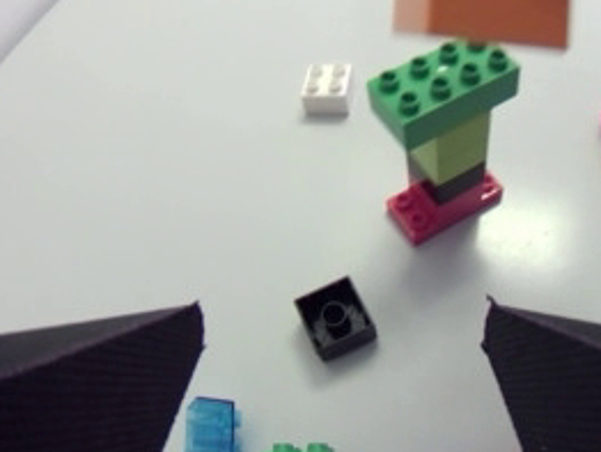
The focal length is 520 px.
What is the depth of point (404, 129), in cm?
21.1
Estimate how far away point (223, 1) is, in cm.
47.0
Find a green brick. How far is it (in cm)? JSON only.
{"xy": [448, 86], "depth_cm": 21.1}
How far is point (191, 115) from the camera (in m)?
0.38
